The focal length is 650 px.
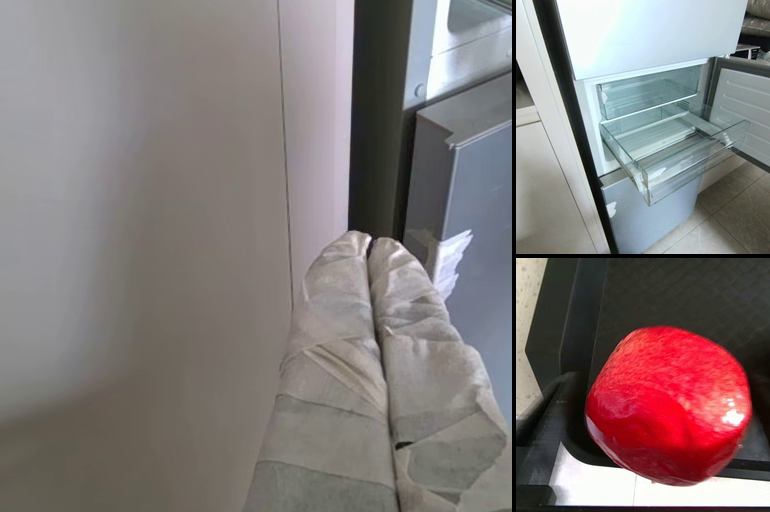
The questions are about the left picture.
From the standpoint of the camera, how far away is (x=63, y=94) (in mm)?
387

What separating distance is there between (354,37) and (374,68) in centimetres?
2.8

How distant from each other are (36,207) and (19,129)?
5.4 centimetres

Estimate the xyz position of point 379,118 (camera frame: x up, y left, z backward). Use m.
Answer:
(0.114, -0.101, -0.551)

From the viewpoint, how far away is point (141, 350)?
21.67 inches

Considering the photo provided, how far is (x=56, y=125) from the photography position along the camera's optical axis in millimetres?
395

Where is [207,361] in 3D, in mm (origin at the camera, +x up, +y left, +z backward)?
(-96, 46, -607)

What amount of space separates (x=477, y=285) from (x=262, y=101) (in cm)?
30.8

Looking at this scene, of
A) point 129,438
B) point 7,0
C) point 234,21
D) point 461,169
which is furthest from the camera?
point 129,438

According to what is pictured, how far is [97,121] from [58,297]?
13.2cm

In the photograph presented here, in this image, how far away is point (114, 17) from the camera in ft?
1.241

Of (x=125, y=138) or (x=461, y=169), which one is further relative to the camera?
(x=461, y=169)

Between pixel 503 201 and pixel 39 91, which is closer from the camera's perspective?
pixel 39 91

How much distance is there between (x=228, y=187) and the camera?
1.637 feet

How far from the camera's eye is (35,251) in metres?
0.438

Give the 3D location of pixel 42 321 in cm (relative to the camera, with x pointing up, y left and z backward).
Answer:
(-4.6, 15.1, -47.6)

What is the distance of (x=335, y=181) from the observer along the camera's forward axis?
1.857 ft

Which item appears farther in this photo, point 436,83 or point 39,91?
point 436,83

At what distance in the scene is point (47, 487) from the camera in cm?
58.7

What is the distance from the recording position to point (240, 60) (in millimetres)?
440

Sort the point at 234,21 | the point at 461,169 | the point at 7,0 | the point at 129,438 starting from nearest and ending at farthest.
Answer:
the point at 7,0 < the point at 234,21 < the point at 461,169 < the point at 129,438

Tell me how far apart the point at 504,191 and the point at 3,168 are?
15.84 inches

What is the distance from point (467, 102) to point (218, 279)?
252 millimetres
